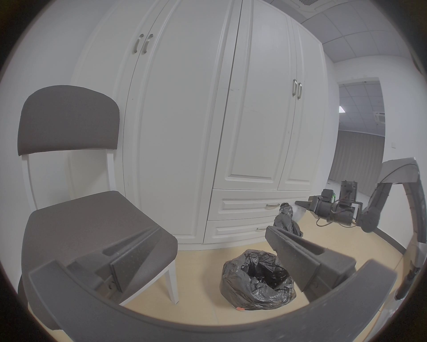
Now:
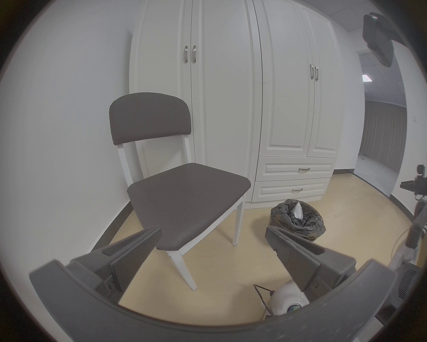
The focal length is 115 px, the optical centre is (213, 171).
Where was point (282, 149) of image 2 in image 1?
[246, 181]
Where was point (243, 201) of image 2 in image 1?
[170, 269]
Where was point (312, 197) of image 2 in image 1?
hidden
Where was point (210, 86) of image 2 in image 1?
[154, 85]
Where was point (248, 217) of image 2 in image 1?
[198, 262]
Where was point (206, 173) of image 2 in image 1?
[114, 217]
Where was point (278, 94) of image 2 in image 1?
[249, 107]
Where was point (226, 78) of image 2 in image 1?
[179, 77]
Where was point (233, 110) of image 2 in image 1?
[181, 121]
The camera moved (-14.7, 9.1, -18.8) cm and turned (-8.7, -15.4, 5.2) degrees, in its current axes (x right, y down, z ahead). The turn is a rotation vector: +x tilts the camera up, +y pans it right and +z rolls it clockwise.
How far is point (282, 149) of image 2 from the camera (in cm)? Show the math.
In image 1: (246, 181)
Lens distortion: too large to triangulate
Estimated depth ≈ 68.3 cm
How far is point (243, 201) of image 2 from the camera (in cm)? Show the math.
In image 1: (170, 269)
Lens distortion: too large to triangulate
Estimated depth ≈ 47.4 cm
